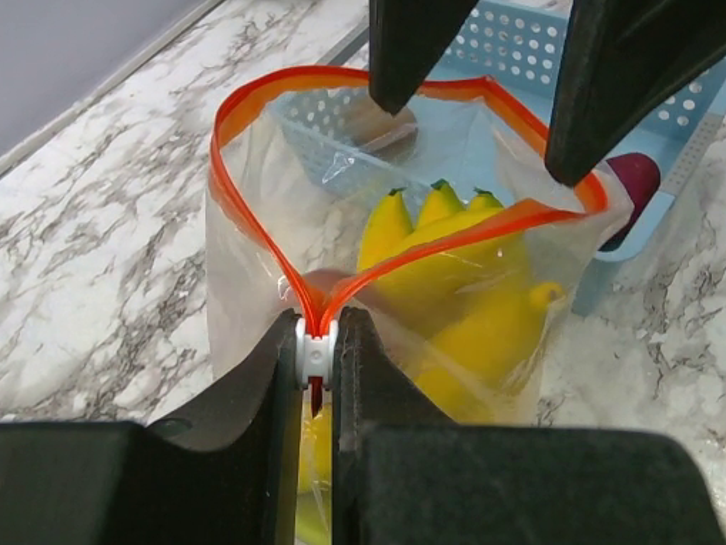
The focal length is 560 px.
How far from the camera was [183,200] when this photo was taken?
0.524 meters

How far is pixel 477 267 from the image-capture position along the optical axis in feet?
0.544

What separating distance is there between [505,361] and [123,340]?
1.175 feet

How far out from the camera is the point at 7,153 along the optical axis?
0.618 metres

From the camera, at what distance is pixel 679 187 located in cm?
33.7

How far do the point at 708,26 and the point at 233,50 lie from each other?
0.604 metres

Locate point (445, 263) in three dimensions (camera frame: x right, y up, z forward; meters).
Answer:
(0.023, 0.003, 0.159)

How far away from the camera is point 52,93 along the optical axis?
2.094ft

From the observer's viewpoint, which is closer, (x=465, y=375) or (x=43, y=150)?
(x=465, y=375)

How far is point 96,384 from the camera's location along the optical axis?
42.6 cm

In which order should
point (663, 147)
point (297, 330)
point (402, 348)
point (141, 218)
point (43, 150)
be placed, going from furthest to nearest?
point (43, 150)
point (141, 218)
point (663, 147)
point (402, 348)
point (297, 330)

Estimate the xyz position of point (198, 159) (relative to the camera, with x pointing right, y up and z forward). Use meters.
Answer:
(-0.165, 0.114, 0.554)

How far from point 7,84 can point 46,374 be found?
1.173 feet

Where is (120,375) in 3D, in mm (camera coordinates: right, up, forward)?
(-186, -79, 427)

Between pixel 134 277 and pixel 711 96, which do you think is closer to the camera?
pixel 711 96

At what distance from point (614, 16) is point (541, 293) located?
0.282 feet

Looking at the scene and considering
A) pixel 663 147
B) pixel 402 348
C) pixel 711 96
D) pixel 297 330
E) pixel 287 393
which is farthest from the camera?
pixel 663 147

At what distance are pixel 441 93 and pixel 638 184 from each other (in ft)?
0.687

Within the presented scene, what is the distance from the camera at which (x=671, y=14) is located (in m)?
0.135

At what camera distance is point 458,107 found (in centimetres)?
25.7

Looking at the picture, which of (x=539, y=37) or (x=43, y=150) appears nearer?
(x=539, y=37)

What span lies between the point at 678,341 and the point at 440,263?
0.287 metres

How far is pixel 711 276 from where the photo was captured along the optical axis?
1.292ft
